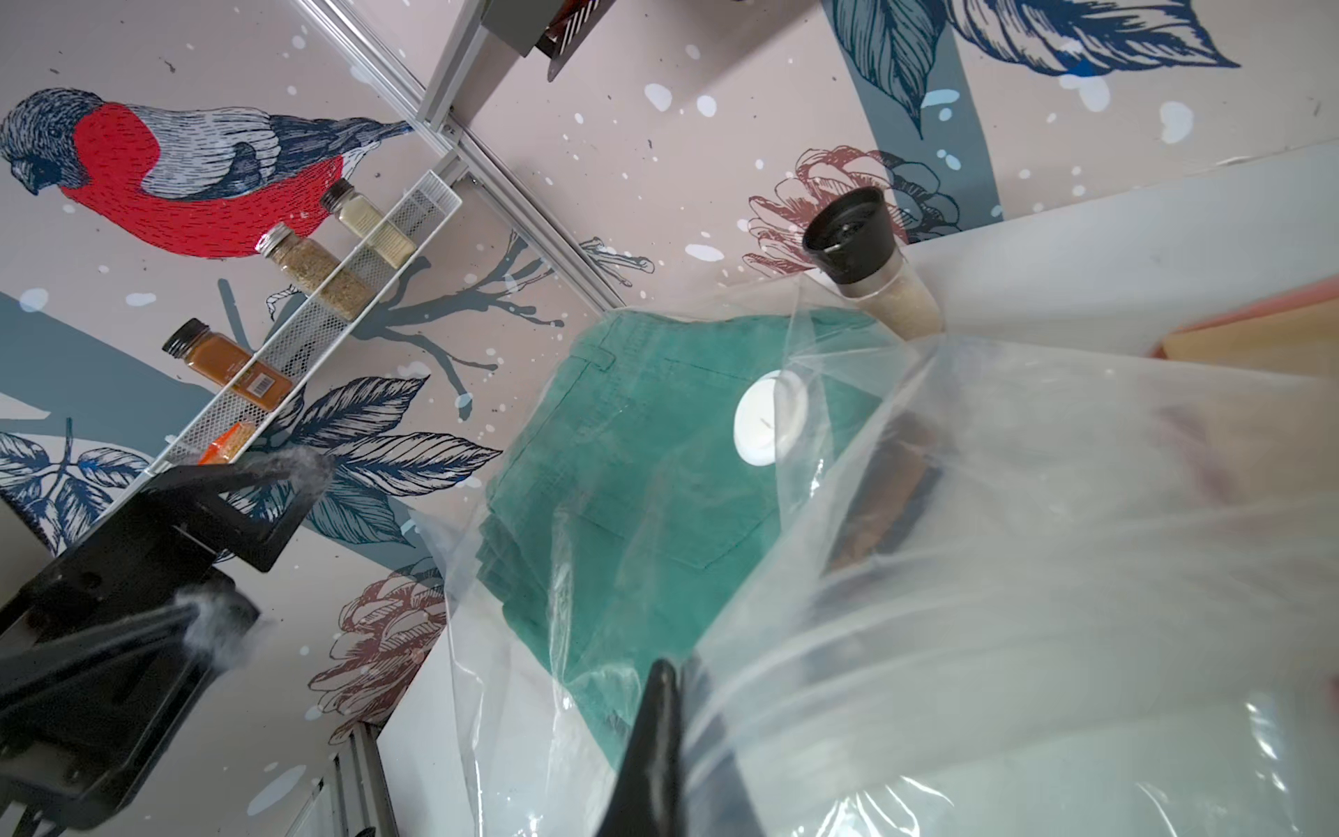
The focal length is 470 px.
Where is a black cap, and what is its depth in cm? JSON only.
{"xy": [848, 236], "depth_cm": 33.8}
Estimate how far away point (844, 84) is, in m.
0.440
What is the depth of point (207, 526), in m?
0.234
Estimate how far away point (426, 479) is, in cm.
73.5
